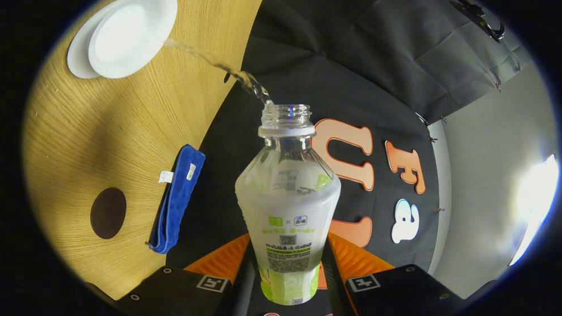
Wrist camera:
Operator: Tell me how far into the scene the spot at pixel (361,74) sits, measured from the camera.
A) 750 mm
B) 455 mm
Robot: A) 750 mm
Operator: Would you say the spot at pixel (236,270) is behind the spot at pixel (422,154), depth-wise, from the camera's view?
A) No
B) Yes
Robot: A) No
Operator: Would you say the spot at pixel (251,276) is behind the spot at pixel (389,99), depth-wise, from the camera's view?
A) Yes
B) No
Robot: B) No
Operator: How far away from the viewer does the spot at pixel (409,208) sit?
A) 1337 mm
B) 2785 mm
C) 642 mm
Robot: C) 642 mm
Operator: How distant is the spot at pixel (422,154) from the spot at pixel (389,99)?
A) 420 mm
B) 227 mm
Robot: A) 420 mm
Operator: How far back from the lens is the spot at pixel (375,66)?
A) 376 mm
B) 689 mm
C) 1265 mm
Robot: B) 689 mm
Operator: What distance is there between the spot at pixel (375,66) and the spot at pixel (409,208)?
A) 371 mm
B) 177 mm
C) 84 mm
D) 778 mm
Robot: D) 778 mm
